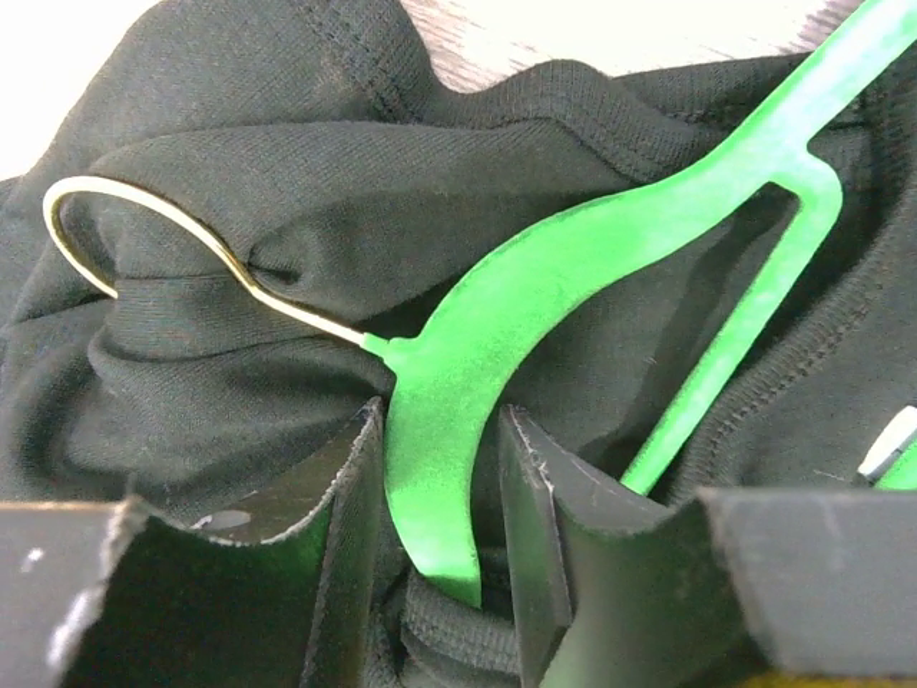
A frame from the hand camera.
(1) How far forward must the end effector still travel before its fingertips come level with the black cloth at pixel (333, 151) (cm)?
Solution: 1.3 centimeters.
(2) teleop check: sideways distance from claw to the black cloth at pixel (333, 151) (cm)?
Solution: Left by 2.0 centimeters.
